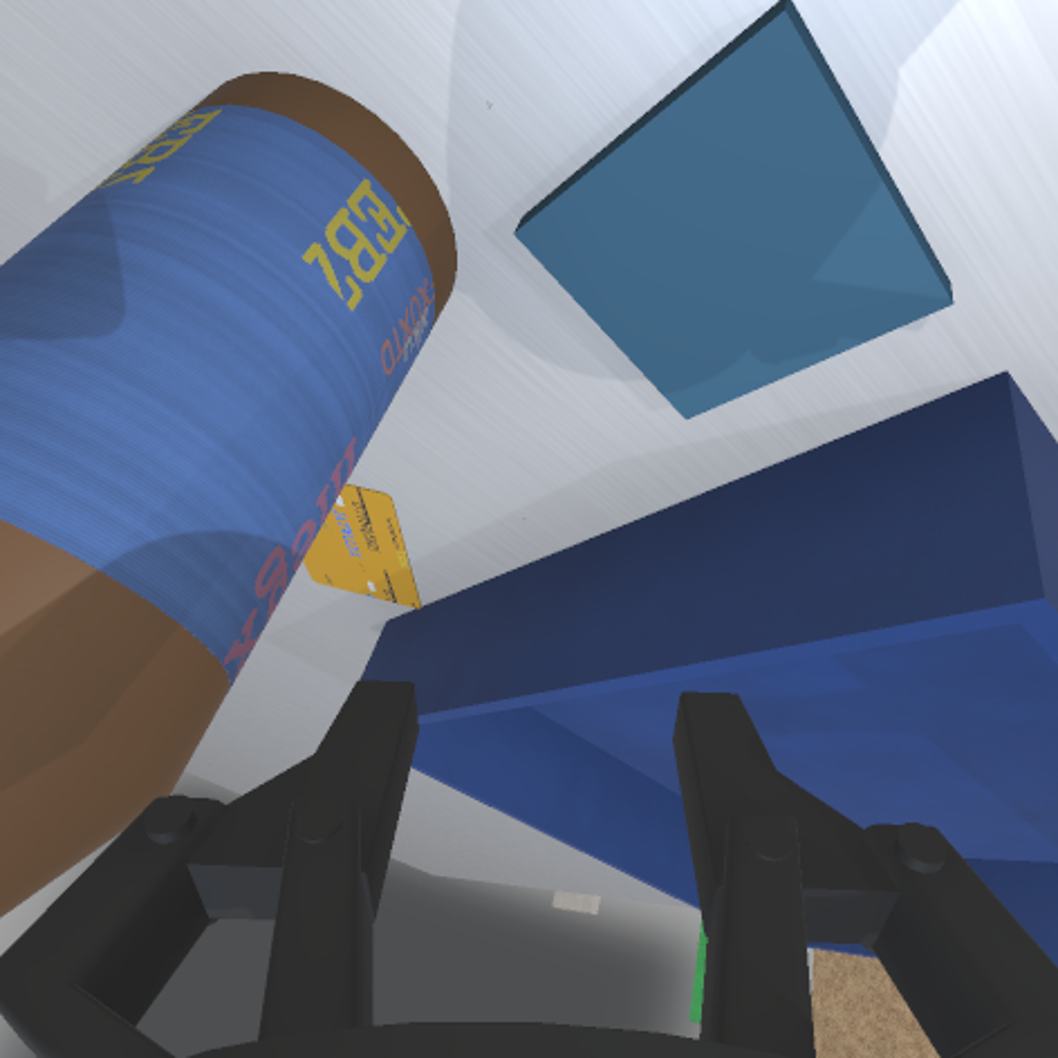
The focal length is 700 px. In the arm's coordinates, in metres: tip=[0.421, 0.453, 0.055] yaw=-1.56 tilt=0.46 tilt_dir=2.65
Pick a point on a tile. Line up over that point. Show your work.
Tile: pixel (740, 227)
Spot straight below the gripper: (664, 288)
Gap right in the image ~ 0.011 m
Gap up in the image ~ 0.016 m
Image right, in the arm's axes = (cos(yaw), sin(yaw)) = (cos(-1.56), sin(-1.56)) = (0.011, -1.000)
Image up, in the arm's axes = (-sin(yaw), cos(yaw)) = (1.000, 0.011)
Move = gap right * image right + gap up * image up = 0.011 * (0.011, -1.000) + 0.016 * (1.000, 0.011) = (0.016, -0.011) m
Goal = tip + move = (0.421, 0.453) + (0.016, -0.011) = (0.437, 0.442) m
Length of the move = sqrt(0.016**2 + (-0.011)**2) = 0.019 m
Lined up before moving (within 0.02 m)? 0.019 < 0.02, so yes
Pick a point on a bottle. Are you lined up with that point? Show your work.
Bottle: pixel (99, 505)
Spot straight below the gripper: (664, 288)
Gap right in the image ~ -0.060 m
Gap up in the image ~ 0.020 m (measured in the arm's xy plane; from this camera angle, the point appears below the landing spot)
Image right, in the arm's axes = (cos(yaw), sin(yaw)) = (cos(-1.56), sin(-1.56)) = (0.011, -1.000)
Image up, in the arm's axes = (-sin(yaw), cos(yaw)) = (1.000, 0.011)
Move = gap right * image right + gap up * image up = -0.060 * (0.011, -1.000) + 0.020 * (1.000, 0.011) = (0.019, 0.060) m
Goal = tip + move = (0.421, 0.453) + (0.019, 0.060) = (0.440, 0.513) m
Length of the move = sqrt(0.019**2 + 0.060**2) = 0.063 m
Lined up (within 0.02 m)? 0.063 >= 0.02, so no
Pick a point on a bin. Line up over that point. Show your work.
Bin: pixel (882, 720)
Spot straight below the gripper: (664, 288)
Gap right in the image ~ 0.115 m
Gap up in the image ~ -0.184 m
Image right, in the arm's axes = (cos(yaw), sin(yaw)) = (cos(-1.56), sin(-1.56)) = (0.011, -1.000)
Image up, in the arm's axes = (-sin(yaw), cos(yaw)) = (1.000, 0.011)
Move = gap right * image right + gap up * image up = 0.115 * (0.011, -1.000) + (-0.184) * (1.000, 0.011) = (-0.183, -0.117) m
Goal = tip + move = (0.421, 0.453) + (-0.183, -0.117) = (0.238, 0.336) m
Length of the move = sqrt((-0.183)**2 + (-0.117)**2) = 0.217 m
Lined up before moving (within 0.02 m)? 0.217 >= 0.02, so no
